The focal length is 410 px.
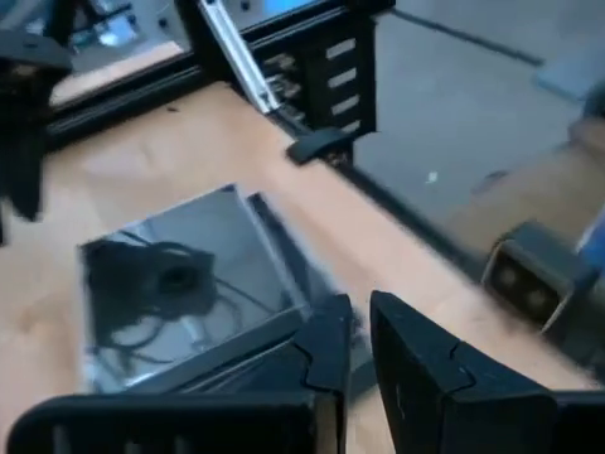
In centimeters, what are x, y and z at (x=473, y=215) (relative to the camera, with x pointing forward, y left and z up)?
(30.1, -12.8, 0.9)

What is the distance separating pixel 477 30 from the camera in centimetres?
215.6

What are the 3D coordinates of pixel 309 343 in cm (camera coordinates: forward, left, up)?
(7.4, -0.1, -2.1)

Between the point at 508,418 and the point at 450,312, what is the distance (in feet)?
0.694

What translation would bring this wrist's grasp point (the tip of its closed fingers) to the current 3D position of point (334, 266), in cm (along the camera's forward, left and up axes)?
(16.9, -0.8, -0.7)

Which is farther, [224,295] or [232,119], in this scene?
[232,119]

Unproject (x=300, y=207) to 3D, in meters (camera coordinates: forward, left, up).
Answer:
(0.322, 0.001, 0.015)

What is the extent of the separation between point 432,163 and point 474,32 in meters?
1.162

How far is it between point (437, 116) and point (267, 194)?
5.008 ft

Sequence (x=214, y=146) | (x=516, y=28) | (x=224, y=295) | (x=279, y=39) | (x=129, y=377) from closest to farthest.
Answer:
(x=129, y=377), (x=224, y=295), (x=214, y=146), (x=279, y=39), (x=516, y=28)

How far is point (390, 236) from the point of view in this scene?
288 millimetres

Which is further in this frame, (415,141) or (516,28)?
(516,28)

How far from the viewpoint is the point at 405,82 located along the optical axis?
189.1 centimetres

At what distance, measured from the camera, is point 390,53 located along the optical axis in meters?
2.110

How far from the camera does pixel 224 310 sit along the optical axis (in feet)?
0.787

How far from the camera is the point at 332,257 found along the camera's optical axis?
0.283 metres

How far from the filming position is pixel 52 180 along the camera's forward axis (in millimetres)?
398

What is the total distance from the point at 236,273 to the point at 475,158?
141.0 centimetres

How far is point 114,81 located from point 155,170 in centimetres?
17.1

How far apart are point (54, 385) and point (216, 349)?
11.0 cm

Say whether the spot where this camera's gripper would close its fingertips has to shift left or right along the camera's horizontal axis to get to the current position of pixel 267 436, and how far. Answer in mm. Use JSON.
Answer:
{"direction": "left", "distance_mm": 18}

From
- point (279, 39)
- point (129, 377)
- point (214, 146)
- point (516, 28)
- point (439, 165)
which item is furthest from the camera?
point (516, 28)

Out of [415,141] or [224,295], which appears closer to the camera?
[224,295]

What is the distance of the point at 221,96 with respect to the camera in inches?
18.09

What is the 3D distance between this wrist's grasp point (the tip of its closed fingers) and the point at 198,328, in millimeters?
150

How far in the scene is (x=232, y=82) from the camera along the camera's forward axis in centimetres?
47.1

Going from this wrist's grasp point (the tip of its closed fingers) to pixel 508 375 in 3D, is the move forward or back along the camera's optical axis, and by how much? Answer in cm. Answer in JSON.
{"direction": "back", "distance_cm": 4.8}
